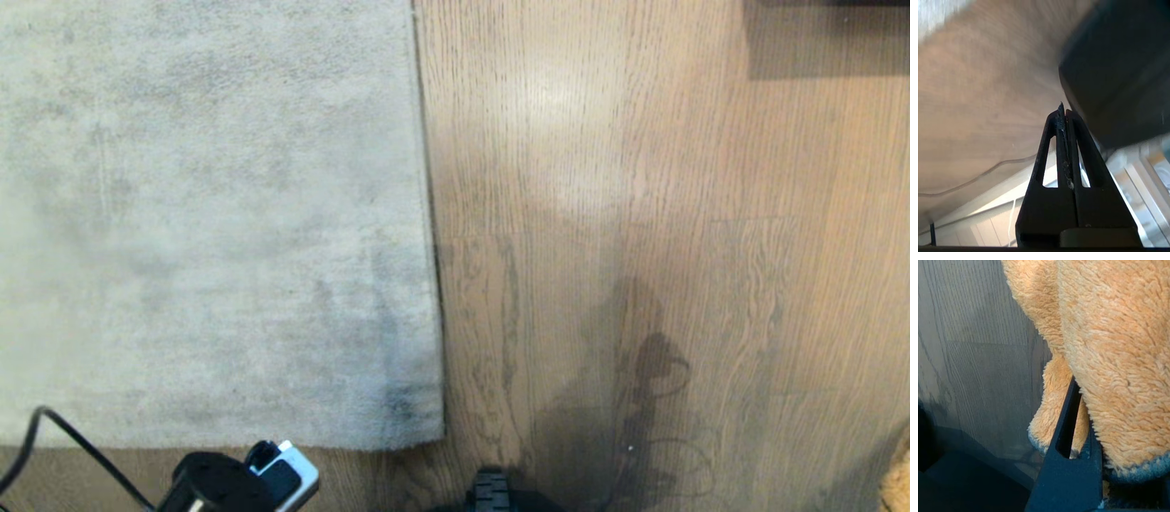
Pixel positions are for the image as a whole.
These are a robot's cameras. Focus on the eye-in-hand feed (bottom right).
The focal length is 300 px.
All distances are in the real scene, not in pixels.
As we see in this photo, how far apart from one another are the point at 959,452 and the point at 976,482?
0.214 ft

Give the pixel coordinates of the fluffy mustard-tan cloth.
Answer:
[1131,325]

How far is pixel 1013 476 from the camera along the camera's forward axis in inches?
21.57

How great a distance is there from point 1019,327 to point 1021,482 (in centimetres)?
28.3

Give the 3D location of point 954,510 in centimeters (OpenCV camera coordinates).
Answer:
(-9.8, 14.1, 36.4)

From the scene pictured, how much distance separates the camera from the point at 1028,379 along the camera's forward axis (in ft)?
1.503

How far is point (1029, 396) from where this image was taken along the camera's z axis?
0.472m

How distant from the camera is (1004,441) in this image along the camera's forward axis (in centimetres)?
52.0

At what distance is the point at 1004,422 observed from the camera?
50.2cm

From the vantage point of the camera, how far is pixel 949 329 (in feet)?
1.462

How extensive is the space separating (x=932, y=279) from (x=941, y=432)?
249 mm

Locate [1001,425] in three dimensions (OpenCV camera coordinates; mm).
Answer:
(-66, 63, 506)

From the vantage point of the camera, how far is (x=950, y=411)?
51.5 cm

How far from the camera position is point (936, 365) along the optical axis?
1.574 ft

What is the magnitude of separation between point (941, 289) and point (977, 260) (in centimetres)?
6.6
